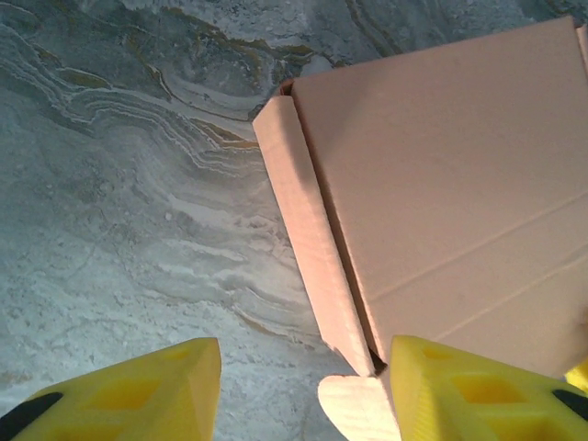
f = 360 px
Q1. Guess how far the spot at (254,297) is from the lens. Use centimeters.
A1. 15 centimeters

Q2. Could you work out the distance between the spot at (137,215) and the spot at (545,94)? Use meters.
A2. 0.18 meters

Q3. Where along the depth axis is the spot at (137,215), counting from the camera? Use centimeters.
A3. 14 centimeters

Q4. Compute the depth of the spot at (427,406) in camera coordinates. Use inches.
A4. 3 inches

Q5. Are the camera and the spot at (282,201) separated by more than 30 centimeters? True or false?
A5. false

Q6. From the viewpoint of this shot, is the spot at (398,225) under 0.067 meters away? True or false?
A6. false

